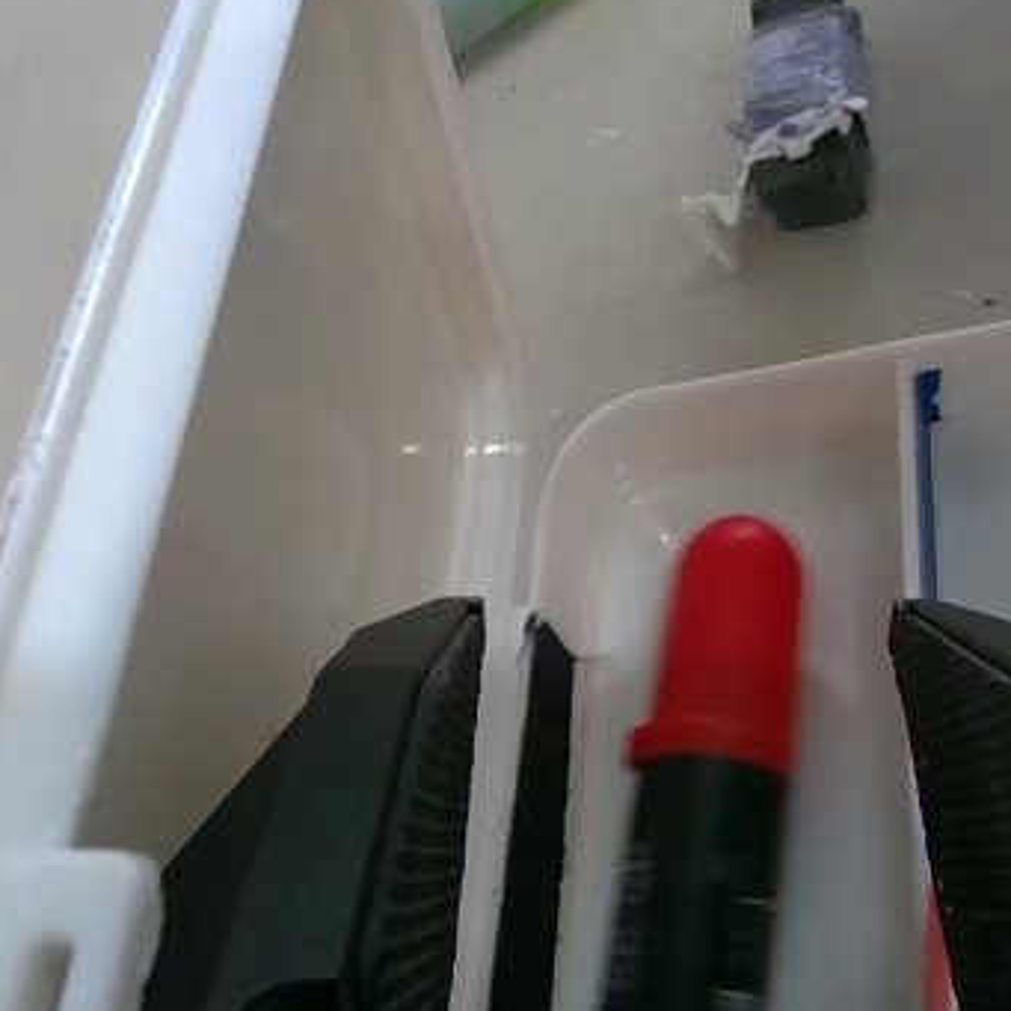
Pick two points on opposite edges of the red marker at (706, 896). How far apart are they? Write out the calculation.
Actual size ≈ 1.9 cm
Edge pixels: (622, 885), (775, 905)
Size in the image = √((775 - 622)² + (905 - 885)²) = 154 px
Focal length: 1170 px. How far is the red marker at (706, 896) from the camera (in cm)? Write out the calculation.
Depth = focal length × actual size / size in the image = 1170 × 1.9 / 154 = 14.4 cm
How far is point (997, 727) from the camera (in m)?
0.078
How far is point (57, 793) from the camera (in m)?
0.064
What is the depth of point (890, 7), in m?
0.220
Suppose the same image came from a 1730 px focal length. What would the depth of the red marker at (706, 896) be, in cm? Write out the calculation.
Depth = focal length × actual size / size in the image = 1730 × 1.9 / 154 = 21.3 cm
